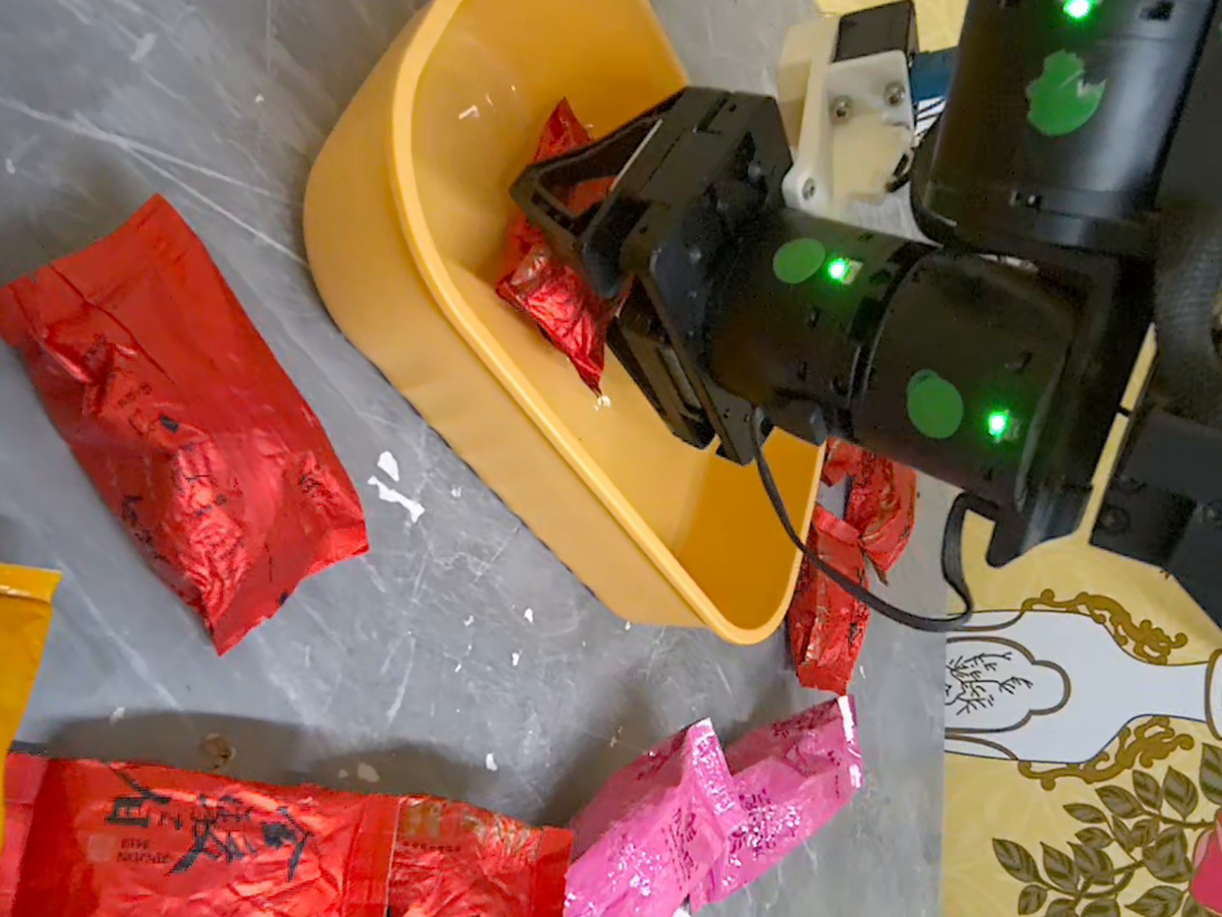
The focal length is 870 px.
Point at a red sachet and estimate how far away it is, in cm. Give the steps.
Location: (196, 437)
Edge pixels: (93, 483), (276, 361)
Size in the image = √((276 − 93)² + (483 − 361)²) = 220 px
Actual size ≈ 5.2 cm
Distance = focal length × actual size / size in the image = 870 × 5.2 / 220 = 20.6 cm
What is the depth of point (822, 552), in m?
0.515
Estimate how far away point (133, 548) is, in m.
0.228
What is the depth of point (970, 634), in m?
0.814
